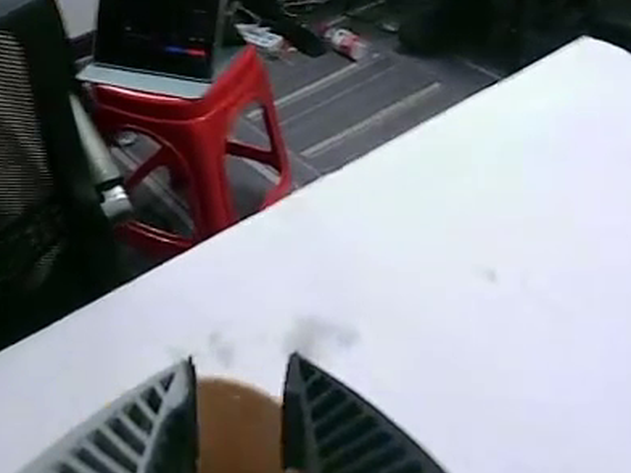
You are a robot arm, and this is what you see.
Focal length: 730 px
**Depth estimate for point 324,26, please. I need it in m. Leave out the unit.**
2.34

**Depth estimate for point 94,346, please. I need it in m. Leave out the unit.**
0.47

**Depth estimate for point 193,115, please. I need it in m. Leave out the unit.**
1.21

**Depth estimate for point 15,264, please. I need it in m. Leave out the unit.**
0.67

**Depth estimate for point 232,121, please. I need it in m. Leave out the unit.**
1.29

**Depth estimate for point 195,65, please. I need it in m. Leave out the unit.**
1.25

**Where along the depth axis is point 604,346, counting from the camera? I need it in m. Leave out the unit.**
0.45

